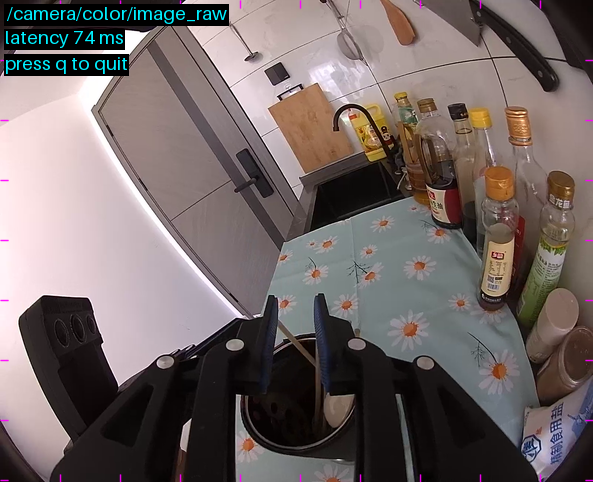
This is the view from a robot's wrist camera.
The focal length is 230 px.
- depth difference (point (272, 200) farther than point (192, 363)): 113 centimeters
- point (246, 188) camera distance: 119 centimeters
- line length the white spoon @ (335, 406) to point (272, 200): 114 centimeters
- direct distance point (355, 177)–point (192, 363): 99 centimeters
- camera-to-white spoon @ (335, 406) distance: 13 centimeters
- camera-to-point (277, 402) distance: 18 centimeters
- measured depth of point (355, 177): 95 centimeters
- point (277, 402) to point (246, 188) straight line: 113 centimeters
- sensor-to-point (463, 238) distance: 35 centimeters
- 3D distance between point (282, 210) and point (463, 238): 98 centimeters
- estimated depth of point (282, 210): 123 centimeters
